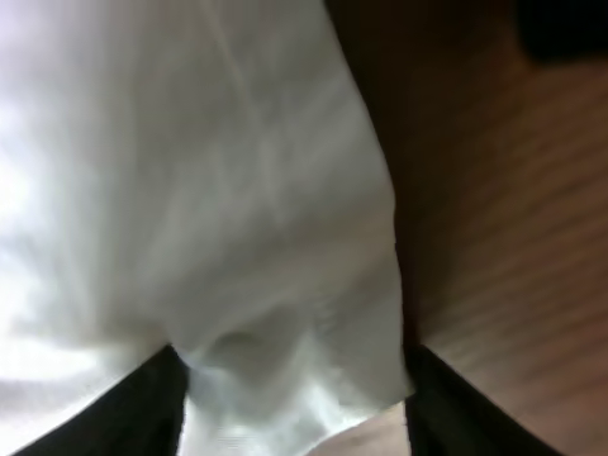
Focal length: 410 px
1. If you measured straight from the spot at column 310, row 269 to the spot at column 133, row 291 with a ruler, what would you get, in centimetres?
~4.1 cm
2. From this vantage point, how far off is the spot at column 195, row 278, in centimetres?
~9.2 cm
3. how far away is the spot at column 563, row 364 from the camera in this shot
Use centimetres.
~9.8 cm
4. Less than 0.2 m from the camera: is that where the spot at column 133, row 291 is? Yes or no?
yes
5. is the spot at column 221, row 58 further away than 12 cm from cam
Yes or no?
no
